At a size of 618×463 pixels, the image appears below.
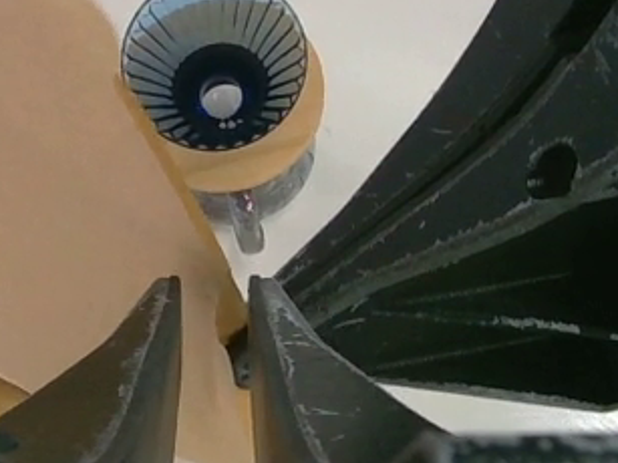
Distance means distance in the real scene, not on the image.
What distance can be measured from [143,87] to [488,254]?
11.71 inches

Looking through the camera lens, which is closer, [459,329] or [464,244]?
[464,244]

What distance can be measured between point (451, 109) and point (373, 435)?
0.078 m

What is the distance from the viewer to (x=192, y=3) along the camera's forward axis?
16.32 inches

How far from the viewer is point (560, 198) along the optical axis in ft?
0.403

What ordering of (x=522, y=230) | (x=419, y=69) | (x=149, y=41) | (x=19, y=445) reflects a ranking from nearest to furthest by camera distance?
(x=19, y=445), (x=522, y=230), (x=149, y=41), (x=419, y=69)

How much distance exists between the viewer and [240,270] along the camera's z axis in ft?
1.746

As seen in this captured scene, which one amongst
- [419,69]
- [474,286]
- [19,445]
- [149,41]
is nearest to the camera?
[19,445]

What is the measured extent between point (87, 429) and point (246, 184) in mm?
373

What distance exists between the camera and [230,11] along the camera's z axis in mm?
423

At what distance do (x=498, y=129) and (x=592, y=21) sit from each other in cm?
2.2

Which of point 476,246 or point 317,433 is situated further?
point 476,246

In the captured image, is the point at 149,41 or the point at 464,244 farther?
the point at 149,41

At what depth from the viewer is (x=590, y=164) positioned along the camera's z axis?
0.389 feet

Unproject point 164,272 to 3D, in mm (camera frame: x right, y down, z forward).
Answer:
(-32, 9, 169)

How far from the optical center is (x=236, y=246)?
536mm

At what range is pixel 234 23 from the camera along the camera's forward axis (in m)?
0.434

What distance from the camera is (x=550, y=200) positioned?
0.406 ft

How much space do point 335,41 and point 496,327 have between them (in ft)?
1.475

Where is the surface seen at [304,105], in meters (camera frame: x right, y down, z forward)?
(-0.003, -0.073, 0.454)

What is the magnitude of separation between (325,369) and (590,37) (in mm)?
65

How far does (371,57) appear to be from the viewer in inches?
22.73

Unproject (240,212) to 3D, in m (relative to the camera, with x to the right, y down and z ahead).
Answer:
(-0.042, -0.012, 0.467)
